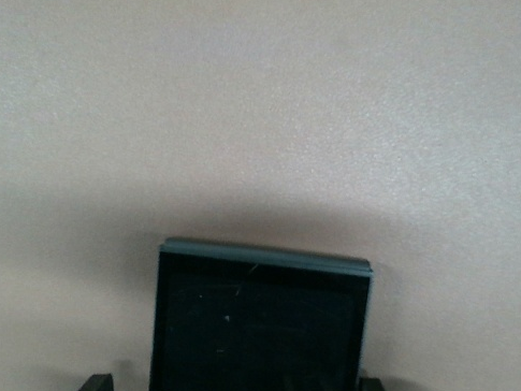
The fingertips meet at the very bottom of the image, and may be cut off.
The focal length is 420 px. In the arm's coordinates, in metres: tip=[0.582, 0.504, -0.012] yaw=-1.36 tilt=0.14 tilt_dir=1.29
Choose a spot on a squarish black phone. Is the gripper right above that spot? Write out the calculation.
Squarish black phone: pixel (258, 342)
Where the gripper would land: (239, 386)
Error right in the image ≈ 0.012 m
Error up in the image ≈ 0.025 m
Image right, in the arm's axes = (cos(yaw), sin(yaw)) = (cos(-1.36), sin(-1.36)) = (0.209, -0.978)
Image up, in the arm's axes = (-sin(yaw), cos(yaw)) = (0.978, 0.209)
Move = error right × image right + error up × image up = 0.012 × (0.209, -0.978) + 0.025 × (0.978, 0.209) = (0.027, -0.007) m
New position = tip + move = (0.582, 0.504) + (0.027, -0.007) = (0.609, 0.497) m
Distance to move = √(0.027² + (-0.007)²) = 0.028 m
Lined up (within 0.02 m)? 0.028 ≥ 0.02, so no
